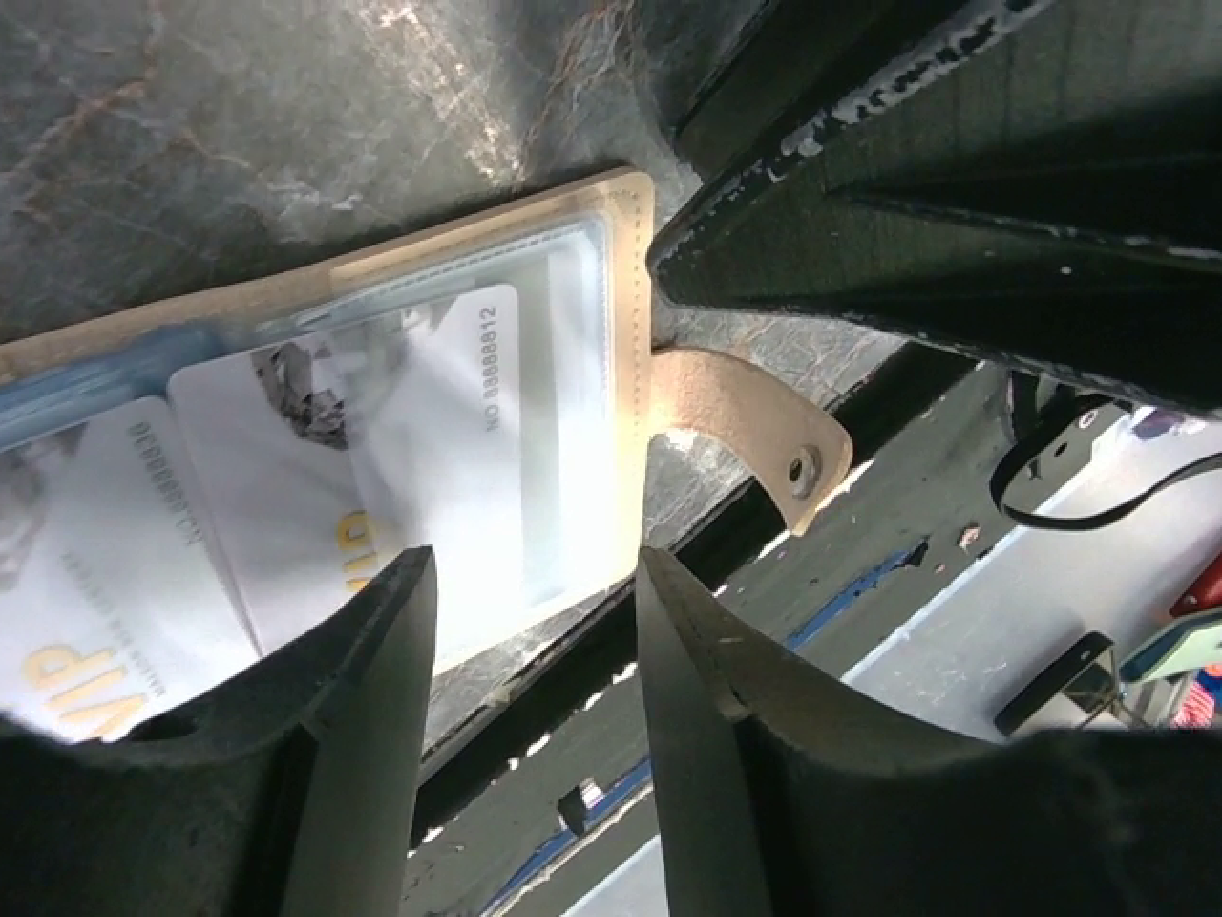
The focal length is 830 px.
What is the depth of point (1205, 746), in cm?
3.3
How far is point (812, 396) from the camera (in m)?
0.206
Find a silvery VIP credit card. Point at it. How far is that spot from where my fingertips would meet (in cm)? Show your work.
Where the fingertips would meet: pixel (534, 564), depth ≈ 14.9 cm
Silvery VIP credit card: pixel (356, 421), depth ≈ 13.8 cm
Forward = object depth - fingertip depth = 13.8 - 14.9 = -1.1 cm
Right of the fingertips ≈ -3.0 cm
Down from the fingertips ≈ -2.5 cm
Total distance = sqrt(forward^2 + right^2 + down^2) = sqrt((-1.1)^2 + (-3.0)^2 + (-2.5)^2) = 4.1 cm
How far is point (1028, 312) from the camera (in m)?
0.106
